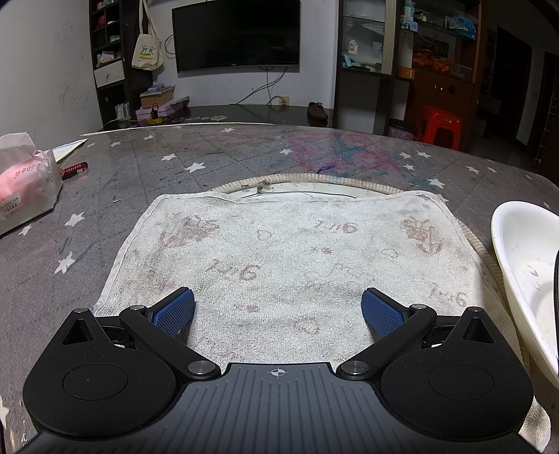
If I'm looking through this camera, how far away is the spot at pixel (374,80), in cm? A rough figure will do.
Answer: It's roughly 168 cm from the lens.
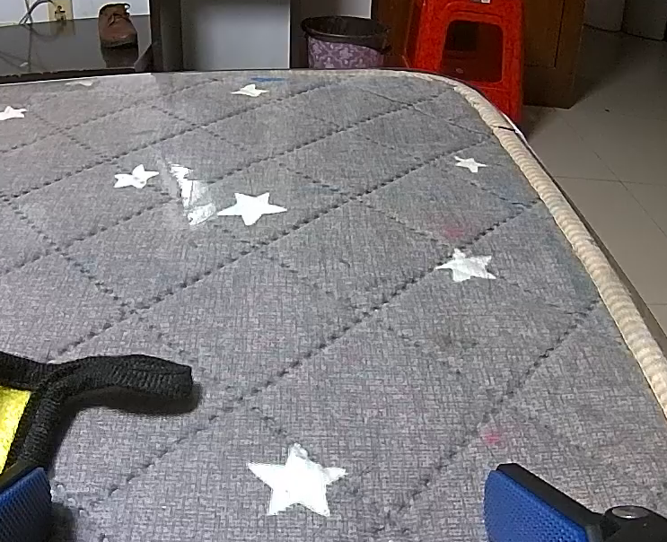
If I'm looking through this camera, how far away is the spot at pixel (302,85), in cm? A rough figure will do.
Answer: It's roughly 38 cm from the lens.
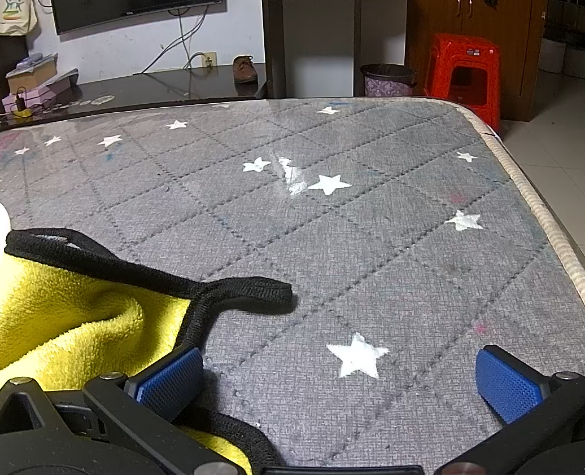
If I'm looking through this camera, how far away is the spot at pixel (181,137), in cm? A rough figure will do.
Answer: It's roughly 34 cm from the lens.
